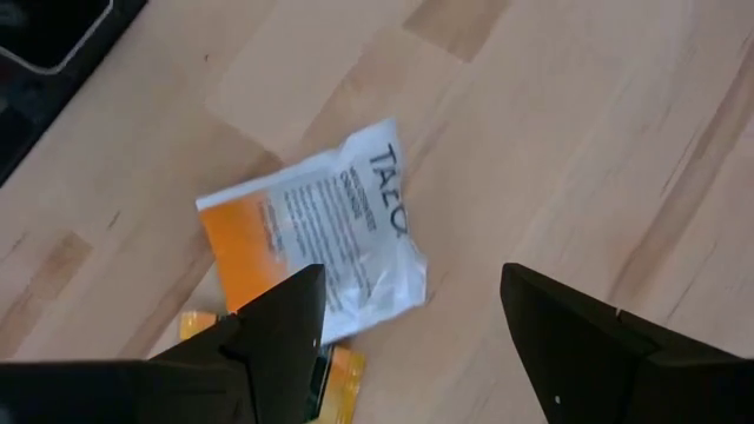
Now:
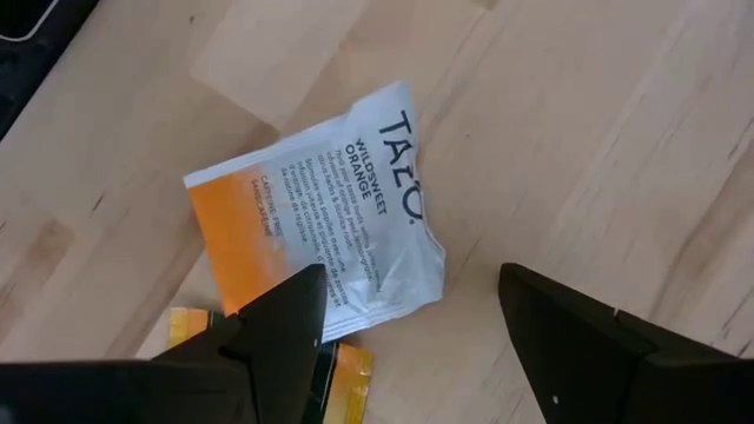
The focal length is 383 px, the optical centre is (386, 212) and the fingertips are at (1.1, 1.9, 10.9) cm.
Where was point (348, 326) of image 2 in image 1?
[342, 330]
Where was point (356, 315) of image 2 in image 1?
[349, 319]
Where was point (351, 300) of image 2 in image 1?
[345, 306]
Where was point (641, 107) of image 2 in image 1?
[592, 149]
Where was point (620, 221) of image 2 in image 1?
[574, 242]
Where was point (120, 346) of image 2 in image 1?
[135, 347]
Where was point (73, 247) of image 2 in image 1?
[90, 258]
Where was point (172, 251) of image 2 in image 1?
[185, 263]
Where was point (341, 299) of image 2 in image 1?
[336, 306]
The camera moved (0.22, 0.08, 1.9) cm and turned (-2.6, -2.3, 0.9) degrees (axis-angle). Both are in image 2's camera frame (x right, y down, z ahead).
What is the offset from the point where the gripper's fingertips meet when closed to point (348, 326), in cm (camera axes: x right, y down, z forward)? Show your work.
Match in image 1: (342, 330)
Lens distortion: small
Without the rotation = (342, 330) rotated by (2.6, 2.3, -0.9) degrees = (360, 311)
Disparity in y = 311 - 326 = -15 px
Pixels from centre = 311 - 212 = 99 px
Depth = (focal length · move down - pixels from centre · move ahead) / disparity = (383 · 0.08 - 99 · 1.9) / (-15) = (30.64 - 188.1) / (-15) = -157.46 / (-15) = 10.5 cm
Right of the camera = (x - centre x) · depth / focal length = (348 - 386) · 10.5 / 383 = -1.0 cm
Down from the camera = (y - centre y) · depth / focal length = (326 - 212) · 10.5 / 383 = 3.1 cm
Offset = (right, down, depth) - fingertips = (-1.0, 3.1, 10.5) - (1.1, 1.9, 10.9) = (-2.1, 1.2, -0.4) cm
Is that point where the fingertips would close? maybe
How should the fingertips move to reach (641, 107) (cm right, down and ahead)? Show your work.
Match in image 1: (592, 149)
Lens distortion: small
Without the rotation = (592, 149) rotated by (2.6, 2.3, -0.9) degrees = (613, 126)
Disparity in x = 613 - 641 = -28 px
Pixels from centre = 613 - 386 = 227 px
Depth = (focal length · move right - pixels from centre · move ahead) / disparity = (383 · 0.22 - 227 · 1.9) / (-28) = (84.26 - 431.3) / (-28) = -347.04 / (-28) = 12.4 cm
Right of the camera = (x - centre x) · depth / focal length = (641 - 386) · 12.4 / 383 = 8.3 cm
Down from the camera = (y - centre y) · depth / focal length = (107 - 212) · 12.4 / 383 = -3.4 cm
Offset = (right, down, depth) - fingertips = (8.3, -3.4, 12.4) - (1.1, 1.9, 10.9) = (7.2, -5.3, 1.5) cm
Is that point where the fingertips would close? no
